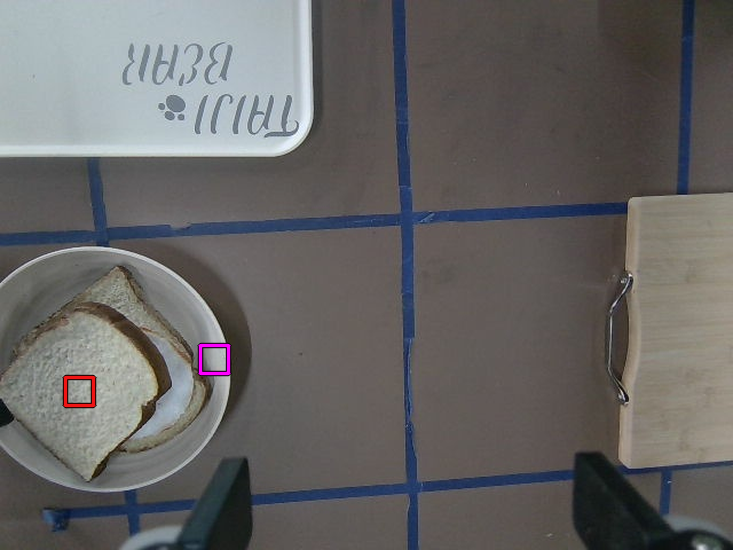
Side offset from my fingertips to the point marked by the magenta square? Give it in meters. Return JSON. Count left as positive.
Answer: {"left_m": 0.139}
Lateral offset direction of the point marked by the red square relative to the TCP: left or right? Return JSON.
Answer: {"answer": "left"}
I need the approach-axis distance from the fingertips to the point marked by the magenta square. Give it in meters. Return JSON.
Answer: {"answer_m": 0.273}
